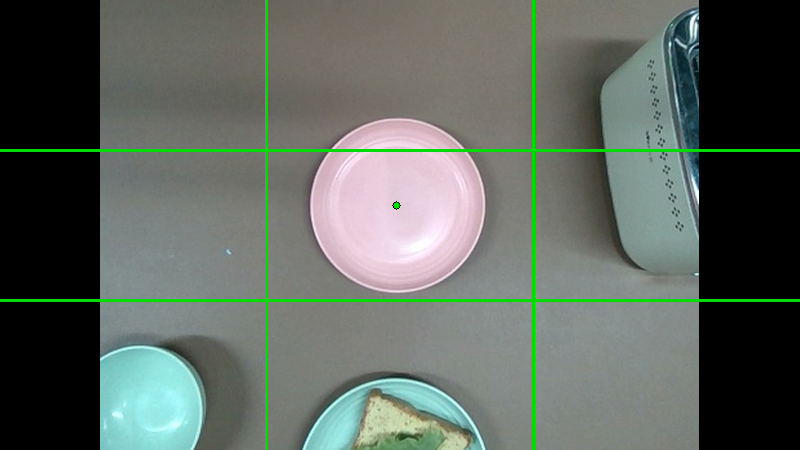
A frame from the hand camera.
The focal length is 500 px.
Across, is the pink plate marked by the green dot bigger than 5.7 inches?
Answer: Yes.
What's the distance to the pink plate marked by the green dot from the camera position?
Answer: Approximately 23.1 inches.
